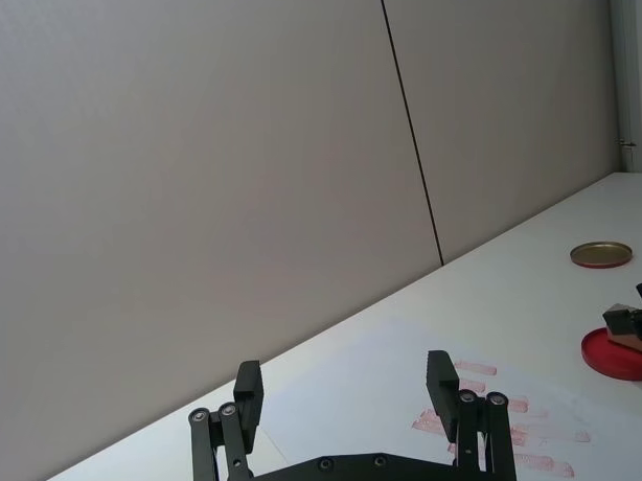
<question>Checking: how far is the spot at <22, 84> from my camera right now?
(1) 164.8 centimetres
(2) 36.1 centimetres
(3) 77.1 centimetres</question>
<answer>2</answer>
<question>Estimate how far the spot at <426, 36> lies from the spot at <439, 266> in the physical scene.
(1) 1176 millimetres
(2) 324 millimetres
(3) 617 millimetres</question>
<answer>2</answer>
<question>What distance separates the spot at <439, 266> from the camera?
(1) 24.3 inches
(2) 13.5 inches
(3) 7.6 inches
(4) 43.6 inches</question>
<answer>1</answer>
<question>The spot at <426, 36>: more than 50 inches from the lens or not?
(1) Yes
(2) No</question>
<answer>2</answer>
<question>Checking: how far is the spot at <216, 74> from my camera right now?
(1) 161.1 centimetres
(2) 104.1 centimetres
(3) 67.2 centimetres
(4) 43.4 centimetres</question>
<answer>4</answer>
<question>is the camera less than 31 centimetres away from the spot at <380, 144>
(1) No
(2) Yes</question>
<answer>1</answer>
